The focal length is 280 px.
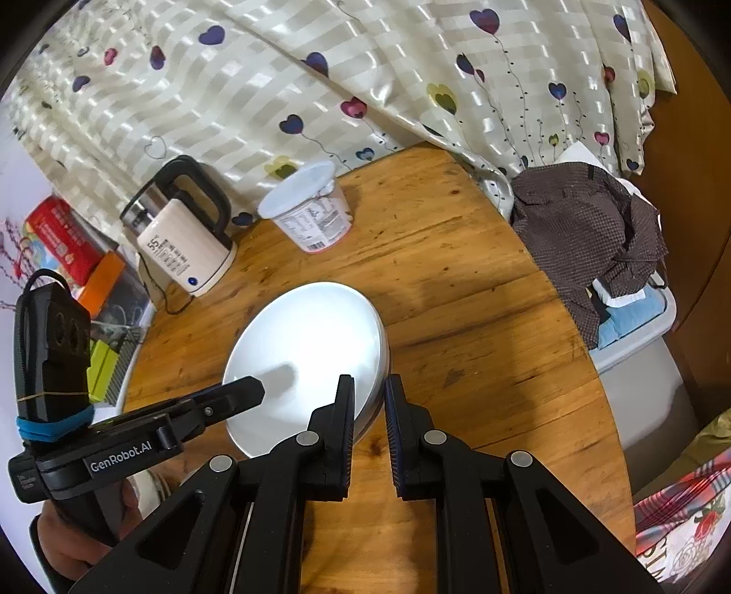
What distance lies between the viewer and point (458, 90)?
37.2 cm

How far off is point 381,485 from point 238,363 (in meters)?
0.134

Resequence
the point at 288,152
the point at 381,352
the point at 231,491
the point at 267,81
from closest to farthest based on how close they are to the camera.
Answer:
the point at 231,491, the point at 381,352, the point at 267,81, the point at 288,152

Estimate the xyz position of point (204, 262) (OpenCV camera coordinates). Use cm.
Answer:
(-30.0, -8.9, 45.9)

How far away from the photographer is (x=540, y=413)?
0.506ft

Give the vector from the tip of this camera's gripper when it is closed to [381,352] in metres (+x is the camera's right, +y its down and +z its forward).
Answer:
(0.006, -0.017, -0.001)

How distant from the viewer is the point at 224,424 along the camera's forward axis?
27.4 cm

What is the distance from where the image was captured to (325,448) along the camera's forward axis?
0.251ft

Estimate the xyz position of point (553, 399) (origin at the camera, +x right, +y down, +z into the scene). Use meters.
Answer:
(0.129, 0.061, 0.155)

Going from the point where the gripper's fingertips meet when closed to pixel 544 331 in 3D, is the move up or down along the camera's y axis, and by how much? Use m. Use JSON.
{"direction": "up", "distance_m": 0.020}

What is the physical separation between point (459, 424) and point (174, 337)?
516 millimetres

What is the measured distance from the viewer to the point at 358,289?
0.986 ft

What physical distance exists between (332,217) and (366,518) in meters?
0.326

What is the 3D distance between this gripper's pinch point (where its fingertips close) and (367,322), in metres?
0.040

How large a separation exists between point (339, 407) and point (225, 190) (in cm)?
54.0

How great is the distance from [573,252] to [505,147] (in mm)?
254

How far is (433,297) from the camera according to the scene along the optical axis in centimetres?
25.1

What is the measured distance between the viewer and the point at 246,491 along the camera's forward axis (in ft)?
0.202

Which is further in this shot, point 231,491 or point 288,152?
point 288,152

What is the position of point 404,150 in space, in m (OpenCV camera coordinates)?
(0.076, -0.308, 0.476)

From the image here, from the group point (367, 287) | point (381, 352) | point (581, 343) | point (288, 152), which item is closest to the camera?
point (381, 352)

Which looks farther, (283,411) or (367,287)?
(367,287)

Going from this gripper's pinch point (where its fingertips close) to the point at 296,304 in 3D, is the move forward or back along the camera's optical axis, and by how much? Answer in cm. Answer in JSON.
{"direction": "forward", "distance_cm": 5.7}

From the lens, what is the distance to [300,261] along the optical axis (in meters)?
0.386

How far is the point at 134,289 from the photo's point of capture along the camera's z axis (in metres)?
0.657

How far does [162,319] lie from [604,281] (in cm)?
97.8

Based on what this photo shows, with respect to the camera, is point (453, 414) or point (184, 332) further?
point (184, 332)
